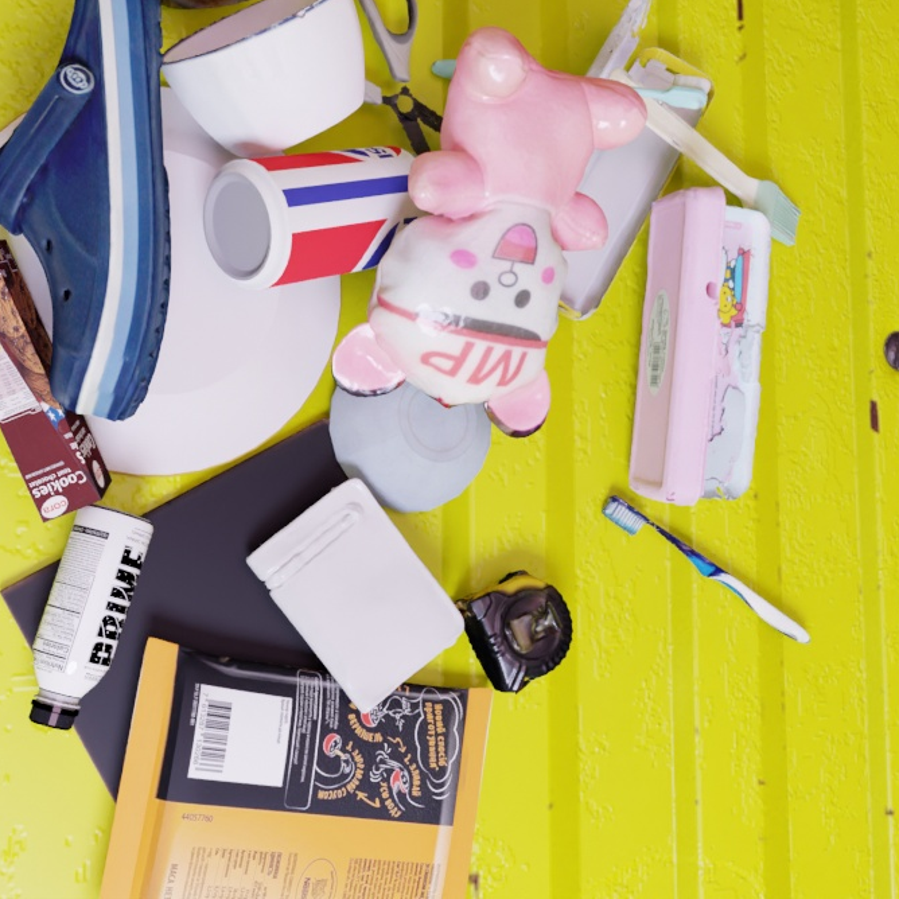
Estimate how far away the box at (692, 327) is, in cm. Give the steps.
Edge pixels: (714, 187), (688, 506)
Real size: about 20.9 cm
Size in the image = sqrt((714 - 688)^2 + (506 - 187)^2) = 320 px
Focal length: about 1230 px
Distance from the camera = focal length * real size / size in the image = 1230 * 20.9 / 320 = 80.3 cm
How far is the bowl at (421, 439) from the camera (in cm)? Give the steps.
Edge pixels: (328, 426), (494, 426)
Real size: about 10.0 cm
Size in the image = 494 - 328 = 166 px
Distance from the camera = focal length * real size / size in the image = 1230 * 10.0 / 166 = 74.1 cm
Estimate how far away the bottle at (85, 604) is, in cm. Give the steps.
Edge pixels: (119, 511), (46, 726)
Real size: about 12.0 cm
Size in the image = sqrt((119 - 46)^2 + (726 - 511)^2) = 227 px
Distance from the camera = focal length * real size / size in the image = 1230 * 12.0 / 227 = 65.0 cm
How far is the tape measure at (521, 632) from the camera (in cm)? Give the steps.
Edge pixels: (499, 580), (550, 671)
Real size: about 6.5 cm
Size in the image = sqrt((550 - 499)^2 + (671 - 580)^2) = 104 px
Distance from the camera = focal length * real size / size in the image = 1230 * 6.5 / 104 = 76.9 cm
